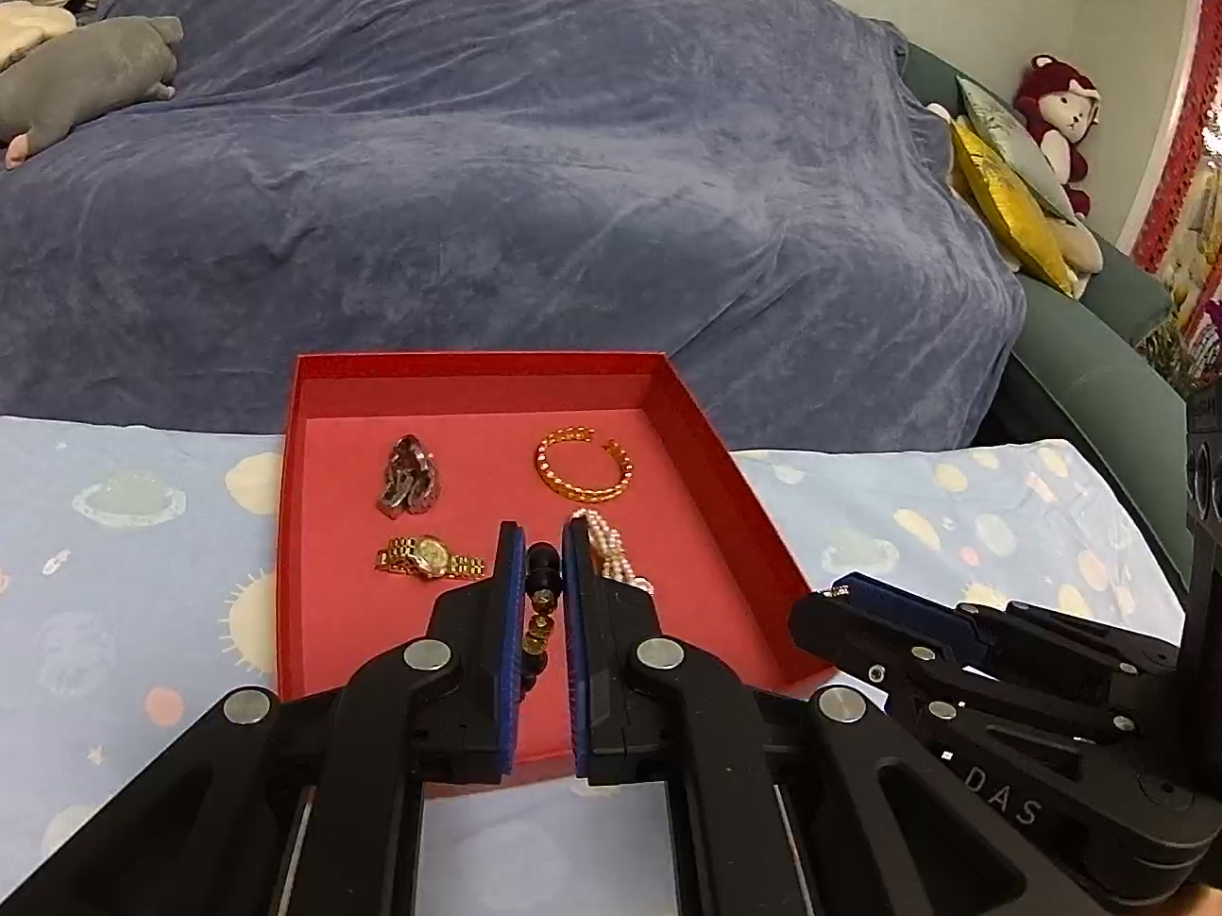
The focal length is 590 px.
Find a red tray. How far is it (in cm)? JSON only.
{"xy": [694, 527], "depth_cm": 33.8}
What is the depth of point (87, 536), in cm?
23.8
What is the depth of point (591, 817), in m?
0.198
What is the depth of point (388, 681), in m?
0.072
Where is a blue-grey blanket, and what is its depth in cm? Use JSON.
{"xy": [448, 122], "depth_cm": 87.4}
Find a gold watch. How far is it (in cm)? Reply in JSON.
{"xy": [427, 556], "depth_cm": 27.5}
